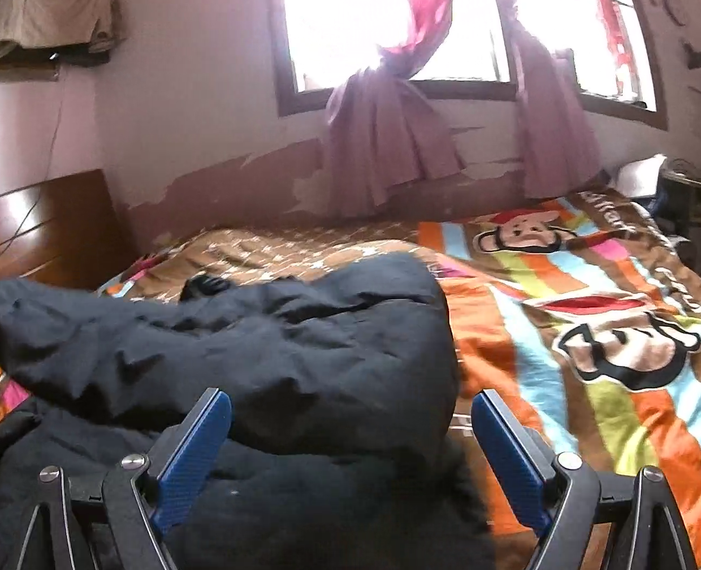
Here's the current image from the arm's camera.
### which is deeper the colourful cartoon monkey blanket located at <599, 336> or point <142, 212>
point <142, 212>

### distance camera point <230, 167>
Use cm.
121.3 cm

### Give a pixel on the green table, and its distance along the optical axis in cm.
not visible

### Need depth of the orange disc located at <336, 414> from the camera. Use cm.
orange disc not found

